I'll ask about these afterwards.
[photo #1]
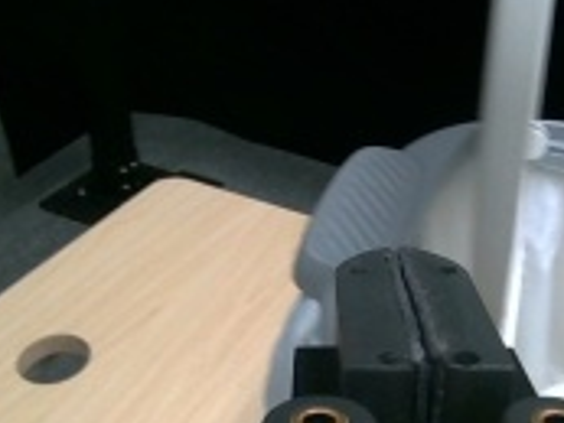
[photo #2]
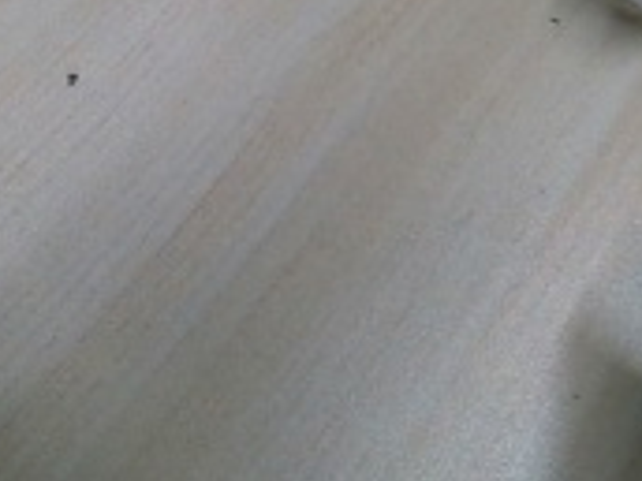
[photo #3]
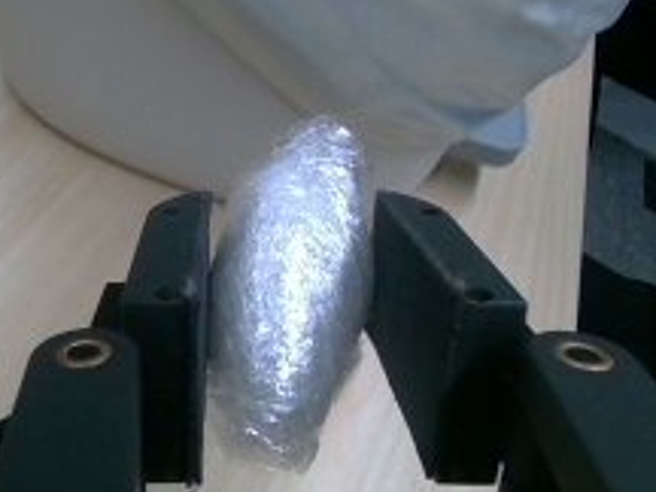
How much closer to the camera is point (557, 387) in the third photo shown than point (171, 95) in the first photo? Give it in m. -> 1.84 meters.
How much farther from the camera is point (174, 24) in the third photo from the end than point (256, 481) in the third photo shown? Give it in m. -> 1.59 meters.
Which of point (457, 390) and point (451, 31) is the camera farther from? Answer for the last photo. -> Point (451, 31).
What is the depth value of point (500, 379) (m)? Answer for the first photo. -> About 0.08 meters.
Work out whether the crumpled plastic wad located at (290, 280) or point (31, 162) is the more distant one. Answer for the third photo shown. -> Point (31, 162).
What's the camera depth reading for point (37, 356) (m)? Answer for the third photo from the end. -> About 0.51 meters.
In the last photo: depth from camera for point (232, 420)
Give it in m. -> About 0.08 meters.
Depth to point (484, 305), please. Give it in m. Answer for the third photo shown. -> About 0.08 meters.
